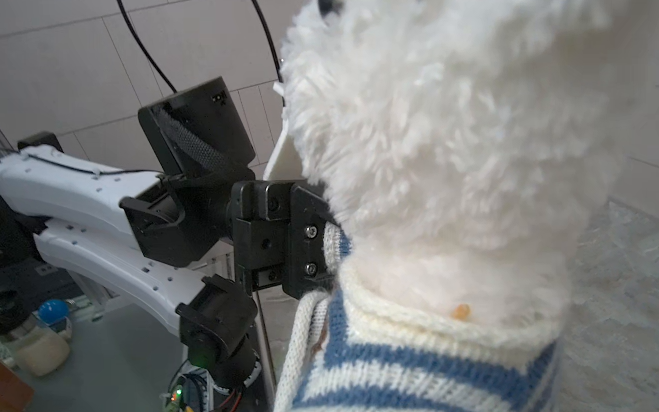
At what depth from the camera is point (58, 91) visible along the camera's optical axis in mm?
556

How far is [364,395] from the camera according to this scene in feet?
0.248

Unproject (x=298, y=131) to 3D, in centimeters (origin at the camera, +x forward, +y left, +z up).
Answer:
(10.7, 0.9, 2.0)

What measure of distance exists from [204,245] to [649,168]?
30.42 inches

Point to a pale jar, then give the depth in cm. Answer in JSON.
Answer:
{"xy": [41, 350], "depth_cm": 52.9}

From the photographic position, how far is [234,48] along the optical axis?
60.8 cm

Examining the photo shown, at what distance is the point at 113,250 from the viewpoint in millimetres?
388

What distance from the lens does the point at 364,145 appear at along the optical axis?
88mm

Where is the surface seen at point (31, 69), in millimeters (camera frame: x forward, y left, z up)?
(539, 436, 185)

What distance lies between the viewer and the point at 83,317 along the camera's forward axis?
0.645 metres

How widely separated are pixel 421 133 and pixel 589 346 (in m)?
0.499

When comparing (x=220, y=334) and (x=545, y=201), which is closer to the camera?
(x=545, y=201)

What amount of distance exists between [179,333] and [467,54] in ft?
1.325

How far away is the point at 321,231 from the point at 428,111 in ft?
0.424

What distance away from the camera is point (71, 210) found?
0.331 meters

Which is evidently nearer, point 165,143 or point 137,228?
point 165,143

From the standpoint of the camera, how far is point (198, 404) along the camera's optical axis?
0.432m
